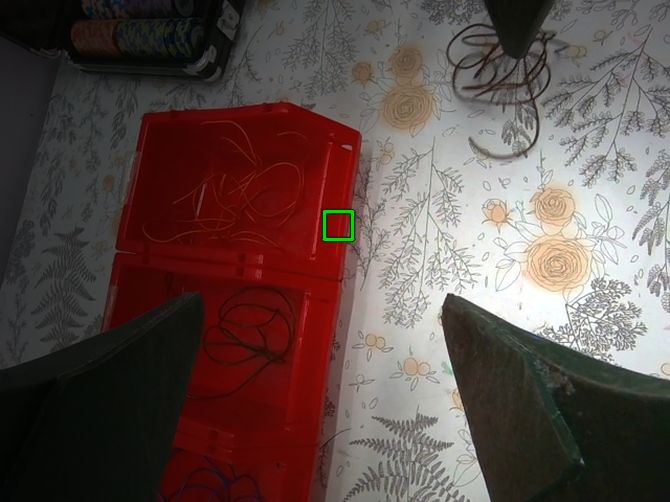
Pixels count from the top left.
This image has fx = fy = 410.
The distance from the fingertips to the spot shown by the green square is 16.9 centimeters.
